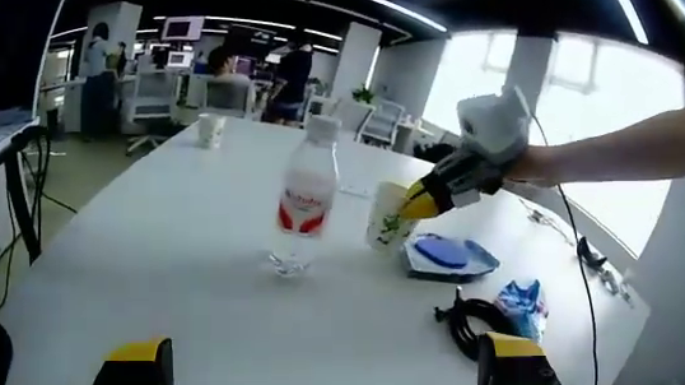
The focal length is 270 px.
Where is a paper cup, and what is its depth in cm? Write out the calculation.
Position in the image: (386, 233)
Edge pixels: (385, 251), (401, 186)
Apparent size = √((401 − 385)² + (251 − 186)²) = 67 px
Real size ≈ 8.7 cm
Depth = focal length × real size / apparent size = 270 × 8.7 / 67 = 35.1 cm
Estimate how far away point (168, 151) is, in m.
0.554
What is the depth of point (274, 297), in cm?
27.2
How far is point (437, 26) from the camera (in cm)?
330.6
